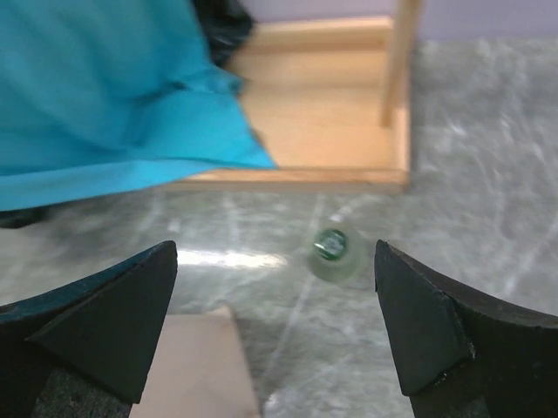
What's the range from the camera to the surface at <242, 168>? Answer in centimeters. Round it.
The camera is 49 centimeters from the surface at <242, 168>.

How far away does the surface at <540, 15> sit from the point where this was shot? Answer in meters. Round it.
Roughly 0.45 meters from the viewpoint.

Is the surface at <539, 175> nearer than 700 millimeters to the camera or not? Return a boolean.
true

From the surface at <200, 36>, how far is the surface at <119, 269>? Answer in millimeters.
Close to 456 millimeters.

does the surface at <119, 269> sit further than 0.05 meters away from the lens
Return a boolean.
true

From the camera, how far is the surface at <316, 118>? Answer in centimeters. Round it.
Maybe 49 centimeters.

